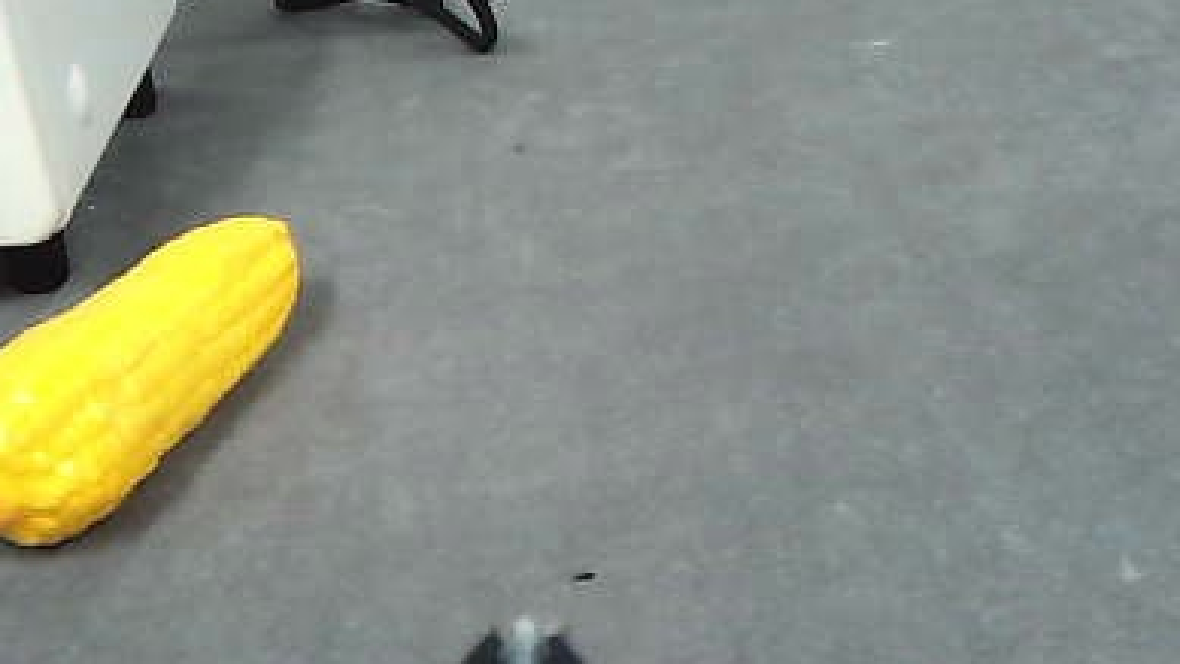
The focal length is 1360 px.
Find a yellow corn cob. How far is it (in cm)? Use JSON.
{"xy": [68, 416], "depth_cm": 31.3}
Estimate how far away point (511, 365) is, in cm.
39.0
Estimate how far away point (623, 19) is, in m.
0.631
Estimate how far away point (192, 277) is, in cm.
36.4
